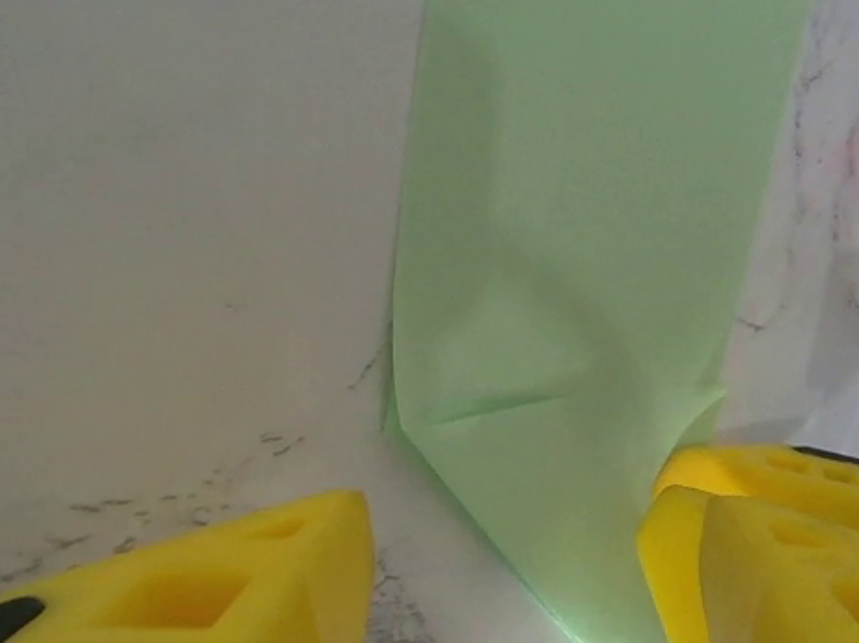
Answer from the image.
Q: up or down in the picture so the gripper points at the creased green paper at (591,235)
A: up
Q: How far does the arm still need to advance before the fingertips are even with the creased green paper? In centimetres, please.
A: around 5.6 centimetres
